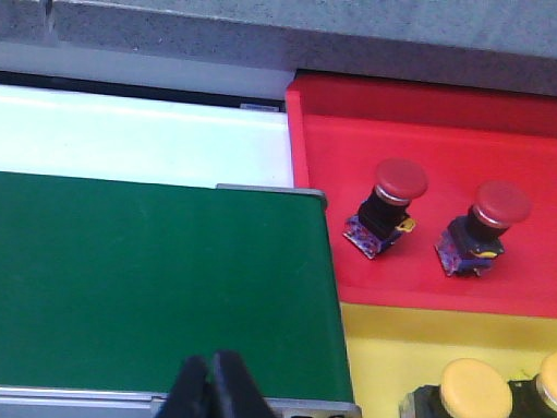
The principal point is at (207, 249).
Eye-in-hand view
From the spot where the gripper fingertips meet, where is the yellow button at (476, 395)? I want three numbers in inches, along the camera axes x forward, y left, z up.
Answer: (6.7, -5.5, -1.8)
